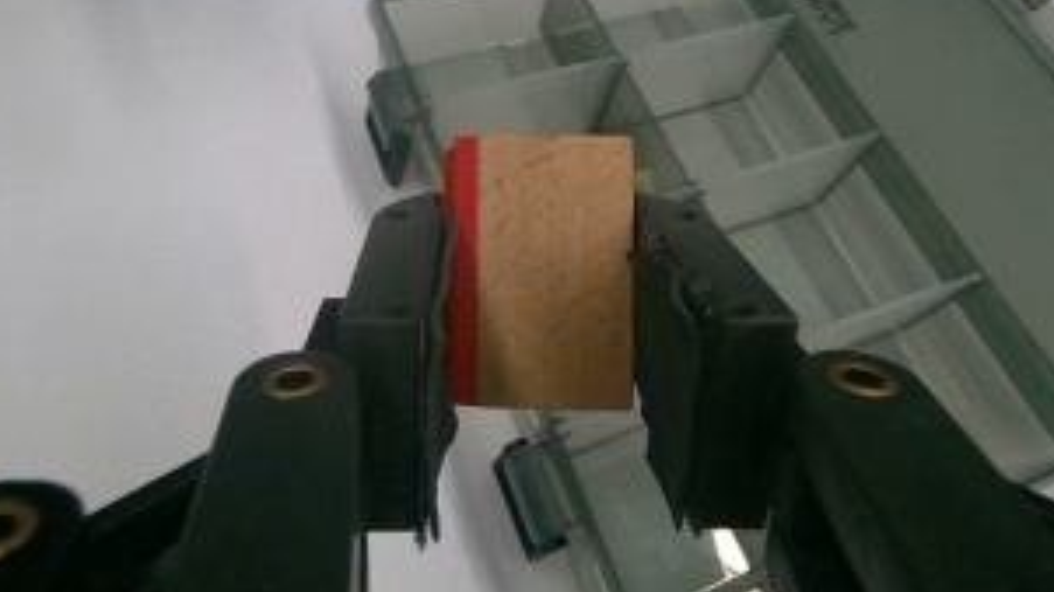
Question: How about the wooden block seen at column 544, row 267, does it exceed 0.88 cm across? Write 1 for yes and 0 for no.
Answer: 1

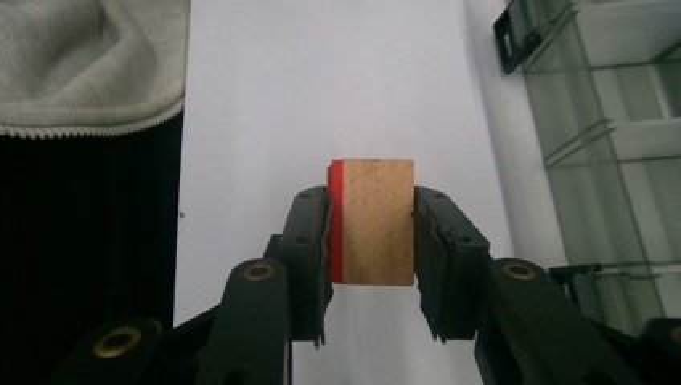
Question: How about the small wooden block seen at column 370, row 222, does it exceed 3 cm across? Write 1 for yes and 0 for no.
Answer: 0

